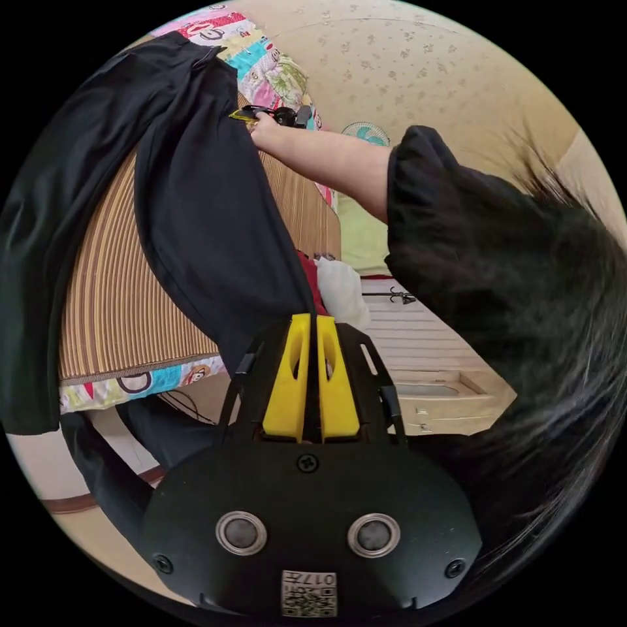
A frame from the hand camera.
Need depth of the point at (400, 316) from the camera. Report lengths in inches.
78.8
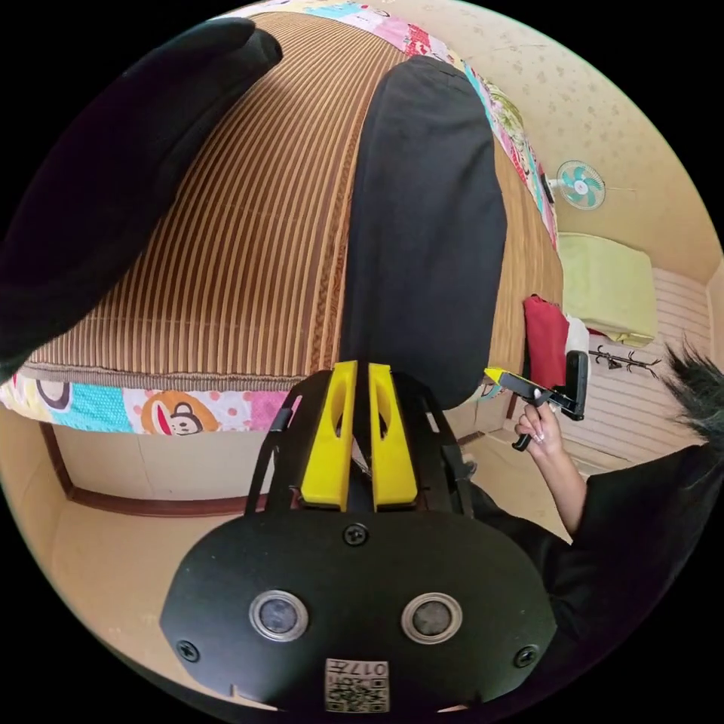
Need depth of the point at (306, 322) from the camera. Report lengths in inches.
6.9
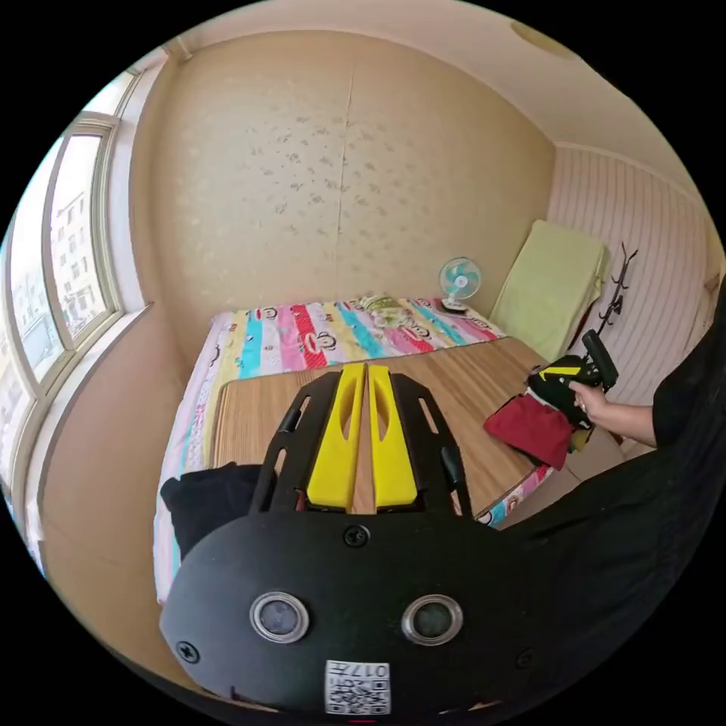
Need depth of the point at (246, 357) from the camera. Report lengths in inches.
36.3
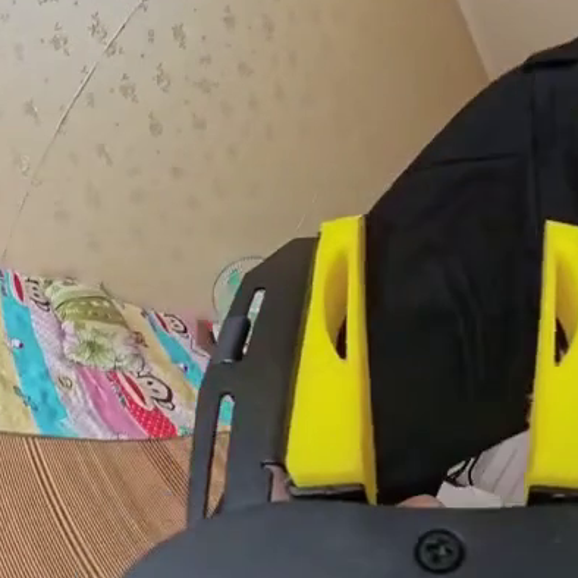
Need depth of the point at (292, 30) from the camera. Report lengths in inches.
57.7
